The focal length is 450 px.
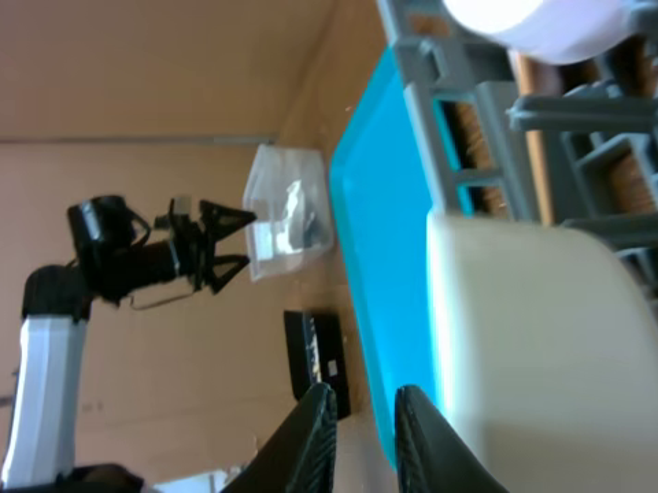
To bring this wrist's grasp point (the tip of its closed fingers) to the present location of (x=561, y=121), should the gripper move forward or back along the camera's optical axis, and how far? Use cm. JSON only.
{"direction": "forward", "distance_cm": 7.0}

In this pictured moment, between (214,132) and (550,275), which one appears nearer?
(550,275)

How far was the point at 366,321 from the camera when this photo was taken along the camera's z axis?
0.576 metres

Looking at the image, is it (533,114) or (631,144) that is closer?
(533,114)

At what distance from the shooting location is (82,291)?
21.78 inches

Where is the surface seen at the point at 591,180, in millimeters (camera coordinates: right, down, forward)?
(137, -35, 221)

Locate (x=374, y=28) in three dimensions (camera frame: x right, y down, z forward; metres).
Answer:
(0.052, -0.245, 0.494)

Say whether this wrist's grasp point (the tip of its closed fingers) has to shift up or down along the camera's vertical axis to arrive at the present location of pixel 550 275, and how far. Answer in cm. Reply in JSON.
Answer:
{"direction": "up", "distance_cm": 2.6}

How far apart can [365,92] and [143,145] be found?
29.50 inches

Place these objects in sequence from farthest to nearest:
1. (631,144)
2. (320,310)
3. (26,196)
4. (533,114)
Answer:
(26,196), (320,310), (631,144), (533,114)

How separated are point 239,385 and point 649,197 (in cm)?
106.4

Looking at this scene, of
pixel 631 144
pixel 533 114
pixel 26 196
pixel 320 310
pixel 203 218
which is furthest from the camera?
pixel 26 196

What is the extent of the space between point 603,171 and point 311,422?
0.222 meters

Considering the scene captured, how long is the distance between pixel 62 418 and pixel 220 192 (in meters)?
0.671

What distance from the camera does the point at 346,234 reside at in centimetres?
61.9

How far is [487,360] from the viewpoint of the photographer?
111 mm

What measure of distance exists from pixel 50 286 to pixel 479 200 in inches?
19.44

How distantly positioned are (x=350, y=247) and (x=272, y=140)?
58.1 centimetres

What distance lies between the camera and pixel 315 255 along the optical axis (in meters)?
0.774

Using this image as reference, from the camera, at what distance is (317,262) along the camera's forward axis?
2.607ft

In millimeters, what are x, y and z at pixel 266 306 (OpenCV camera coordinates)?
(-157, 153, 1161)

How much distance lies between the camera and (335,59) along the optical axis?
0.627 metres

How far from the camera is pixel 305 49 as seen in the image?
0.733 metres

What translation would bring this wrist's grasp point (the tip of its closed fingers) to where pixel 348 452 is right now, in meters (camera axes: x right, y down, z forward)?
(0.026, 0.295, 0.615)

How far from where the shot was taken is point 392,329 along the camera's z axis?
0.509 meters

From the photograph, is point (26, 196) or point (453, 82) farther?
point (26, 196)

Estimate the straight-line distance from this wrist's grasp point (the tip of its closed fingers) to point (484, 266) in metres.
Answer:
0.057
